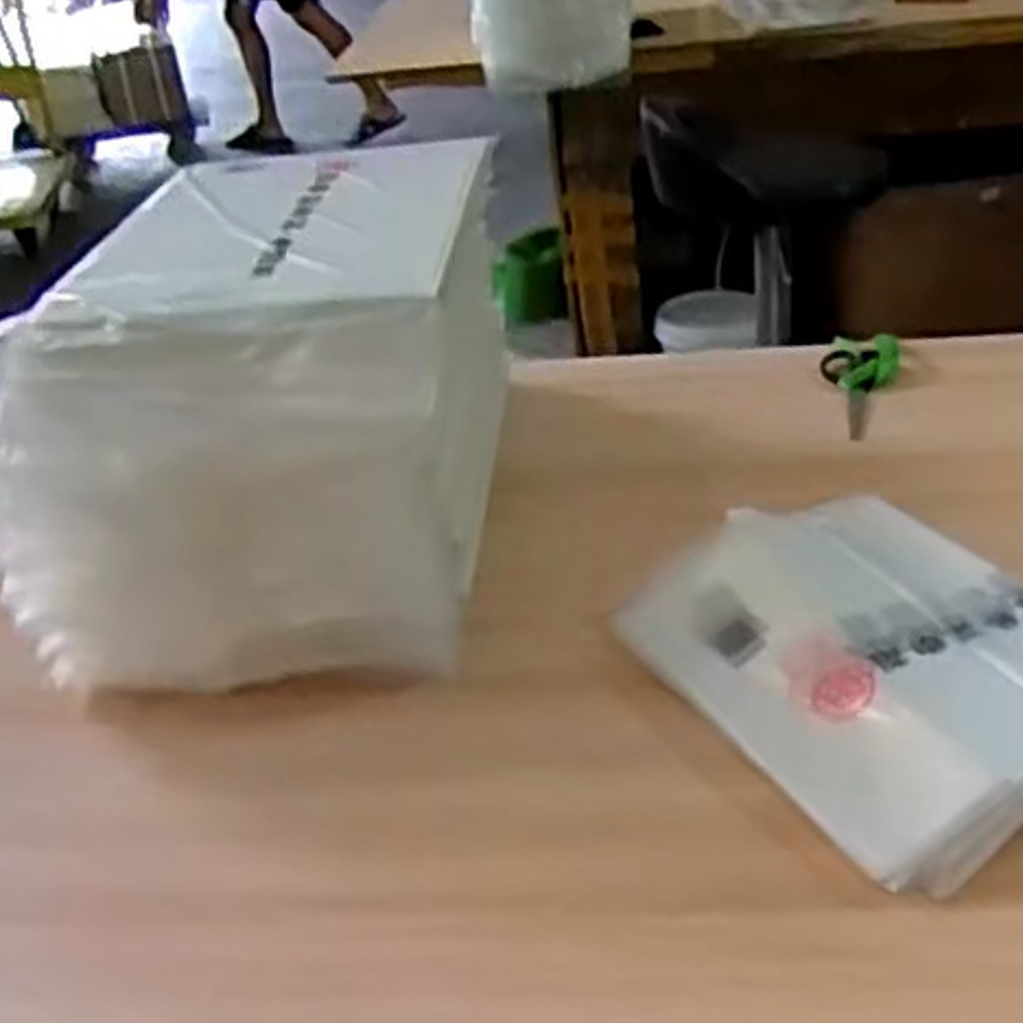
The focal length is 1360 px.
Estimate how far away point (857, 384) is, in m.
1.209
